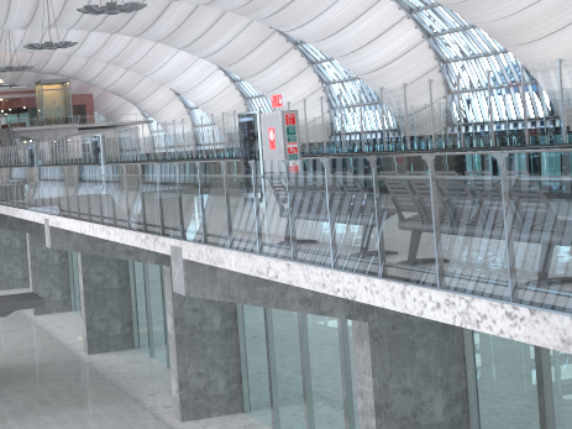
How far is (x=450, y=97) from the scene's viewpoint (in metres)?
20.1

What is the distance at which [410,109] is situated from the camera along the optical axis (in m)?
21.5

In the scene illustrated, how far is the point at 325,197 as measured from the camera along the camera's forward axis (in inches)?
415

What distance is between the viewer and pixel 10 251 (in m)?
53.4

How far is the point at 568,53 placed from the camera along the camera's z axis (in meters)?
59.0

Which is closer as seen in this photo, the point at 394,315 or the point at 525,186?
the point at 525,186

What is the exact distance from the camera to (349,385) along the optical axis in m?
20.8

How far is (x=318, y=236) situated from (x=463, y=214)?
2688mm

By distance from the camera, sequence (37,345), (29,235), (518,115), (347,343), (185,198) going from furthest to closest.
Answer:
1. (29,235)
2. (37,345)
3. (347,343)
4. (518,115)
5. (185,198)

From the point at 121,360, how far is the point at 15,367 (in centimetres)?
321

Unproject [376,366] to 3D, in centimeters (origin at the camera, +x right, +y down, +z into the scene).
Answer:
(129, 220, 1629)

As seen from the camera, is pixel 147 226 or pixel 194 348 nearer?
pixel 147 226

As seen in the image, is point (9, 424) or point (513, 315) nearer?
point (513, 315)

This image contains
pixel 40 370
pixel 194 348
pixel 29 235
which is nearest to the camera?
pixel 194 348

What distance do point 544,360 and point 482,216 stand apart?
7486mm

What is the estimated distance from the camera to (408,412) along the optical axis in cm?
1652

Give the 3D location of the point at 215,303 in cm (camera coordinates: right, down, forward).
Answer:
(-167, 208, 2591)

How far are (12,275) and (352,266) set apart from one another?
45.6 m

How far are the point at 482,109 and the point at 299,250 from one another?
8859 millimetres

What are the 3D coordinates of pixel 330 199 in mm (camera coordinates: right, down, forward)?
(416, -145, 10452)

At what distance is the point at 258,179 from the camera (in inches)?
477

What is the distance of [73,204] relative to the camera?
70.7 ft

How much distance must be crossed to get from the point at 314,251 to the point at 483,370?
6.45m
